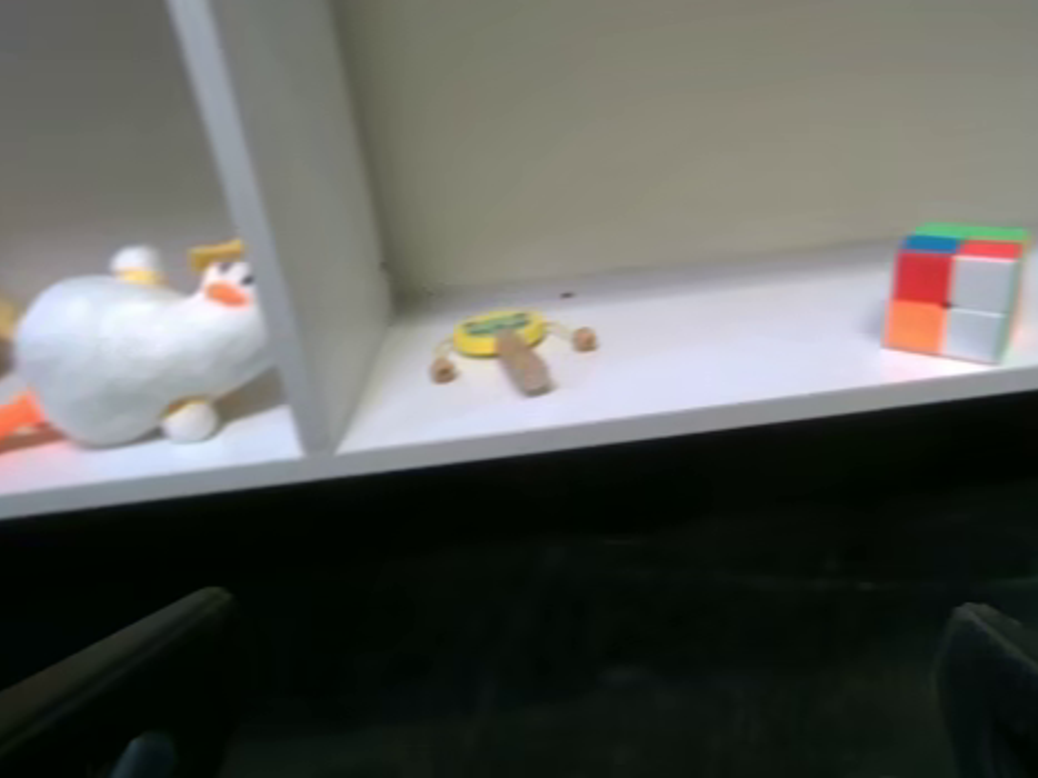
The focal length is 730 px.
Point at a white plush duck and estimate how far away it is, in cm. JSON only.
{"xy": [130, 350], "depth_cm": 30.9}
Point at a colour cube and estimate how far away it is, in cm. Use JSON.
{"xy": [954, 294], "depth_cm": 32.2}
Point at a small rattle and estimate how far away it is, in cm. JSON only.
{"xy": [507, 343], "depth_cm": 38.5}
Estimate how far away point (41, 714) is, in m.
0.066
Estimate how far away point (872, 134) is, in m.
0.459
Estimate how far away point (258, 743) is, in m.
0.289
